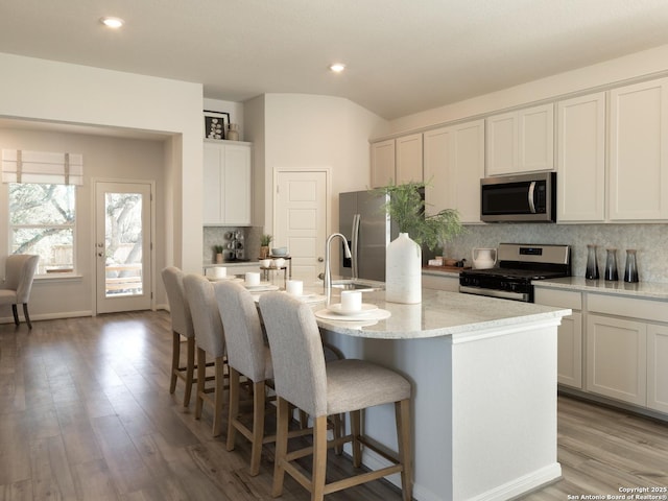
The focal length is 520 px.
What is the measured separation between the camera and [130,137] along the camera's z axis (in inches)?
293

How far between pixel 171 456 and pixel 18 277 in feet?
15.8

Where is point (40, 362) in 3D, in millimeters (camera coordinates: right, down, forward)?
(-2744, 1048, 4883)

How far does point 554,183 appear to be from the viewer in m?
4.33

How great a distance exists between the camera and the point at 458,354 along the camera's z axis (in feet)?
7.21

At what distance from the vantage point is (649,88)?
3.67 metres

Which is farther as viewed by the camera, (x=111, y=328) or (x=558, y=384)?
(x=111, y=328)

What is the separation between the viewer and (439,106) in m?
5.90

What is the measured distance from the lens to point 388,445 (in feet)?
8.50

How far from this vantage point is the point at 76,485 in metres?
2.54

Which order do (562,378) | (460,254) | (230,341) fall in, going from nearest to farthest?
(230,341)
(562,378)
(460,254)

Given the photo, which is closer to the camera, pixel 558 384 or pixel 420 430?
pixel 420 430

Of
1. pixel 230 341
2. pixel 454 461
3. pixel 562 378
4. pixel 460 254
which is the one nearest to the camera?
pixel 454 461

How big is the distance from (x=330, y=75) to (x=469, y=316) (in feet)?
12.1

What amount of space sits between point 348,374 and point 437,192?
134 inches

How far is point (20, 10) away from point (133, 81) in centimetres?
150

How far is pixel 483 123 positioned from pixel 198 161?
3.01 m

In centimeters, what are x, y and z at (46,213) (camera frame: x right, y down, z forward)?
(-391, -50, 711)

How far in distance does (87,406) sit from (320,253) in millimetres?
3100

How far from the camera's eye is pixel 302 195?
614 cm

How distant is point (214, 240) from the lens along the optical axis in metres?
6.49

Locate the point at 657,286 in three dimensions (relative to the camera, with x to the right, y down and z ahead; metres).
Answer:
(2.30, 0.26, 3.72)

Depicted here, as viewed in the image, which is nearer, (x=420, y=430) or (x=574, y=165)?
(x=420, y=430)
